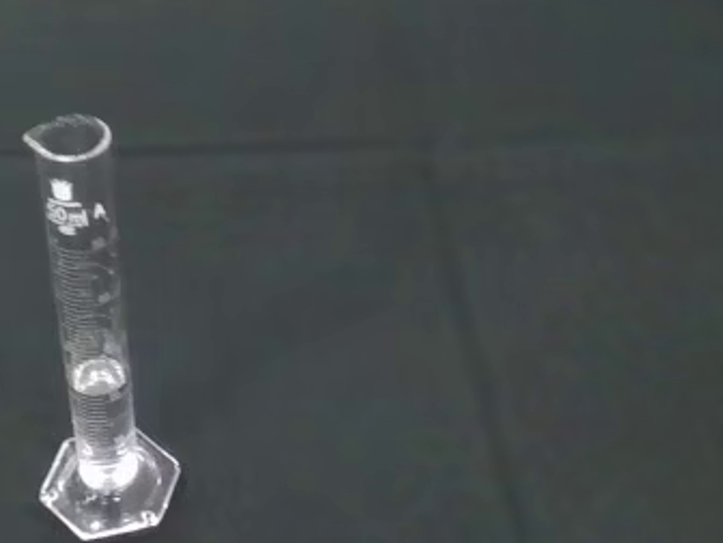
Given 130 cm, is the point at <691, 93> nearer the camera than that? Yes
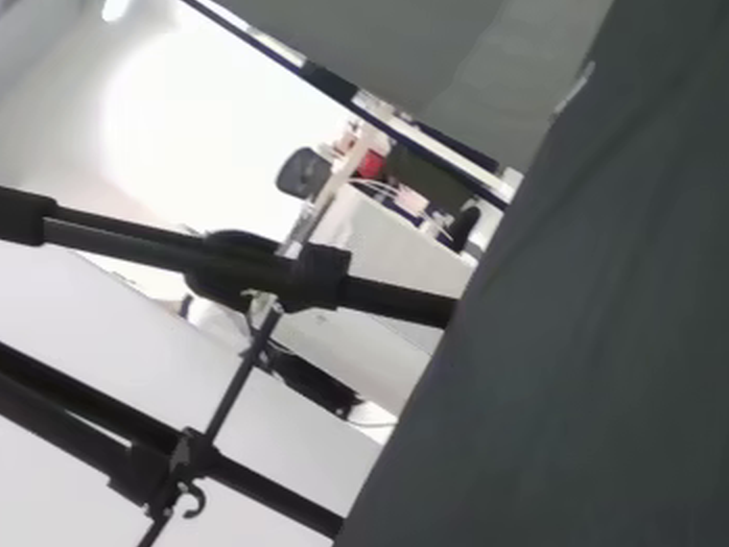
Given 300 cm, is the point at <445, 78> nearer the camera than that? Yes
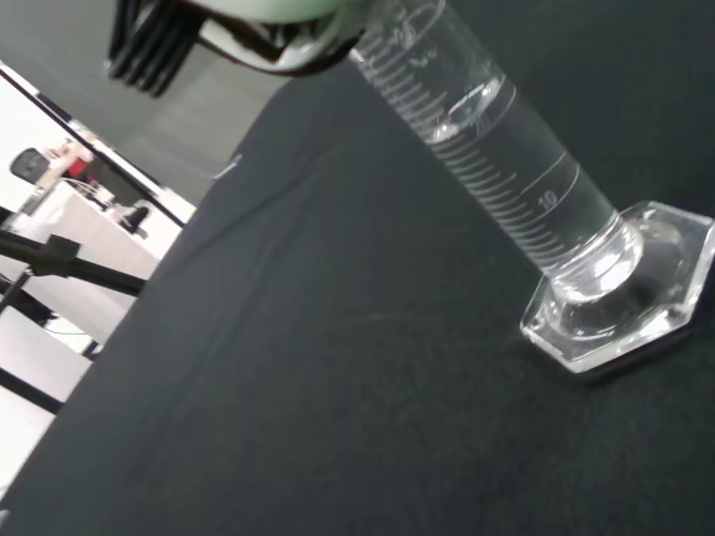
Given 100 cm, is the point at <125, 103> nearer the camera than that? No
